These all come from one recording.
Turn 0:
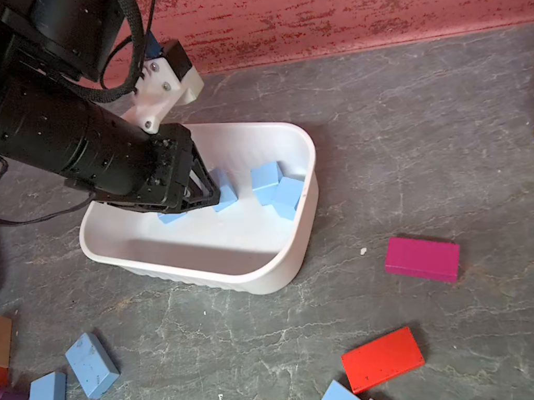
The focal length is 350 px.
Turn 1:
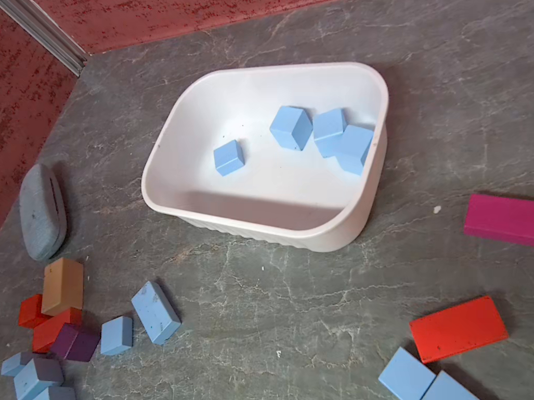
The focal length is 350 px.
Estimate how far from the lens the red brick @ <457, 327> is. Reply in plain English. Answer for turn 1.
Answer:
Along the camera's viewing axis, the red brick @ <457, 327> is 25.1 cm out.
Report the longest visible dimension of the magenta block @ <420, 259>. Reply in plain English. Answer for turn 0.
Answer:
Lengthwise, the magenta block @ <420, 259> comes in at around 6.1 cm.
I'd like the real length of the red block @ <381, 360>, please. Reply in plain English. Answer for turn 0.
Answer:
The longest measurement of the red block @ <381, 360> is around 6.0 cm.
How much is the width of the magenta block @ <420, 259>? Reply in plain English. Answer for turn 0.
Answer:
The real width of the magenta block @ <420, 259> is roughly 3.3 cm.
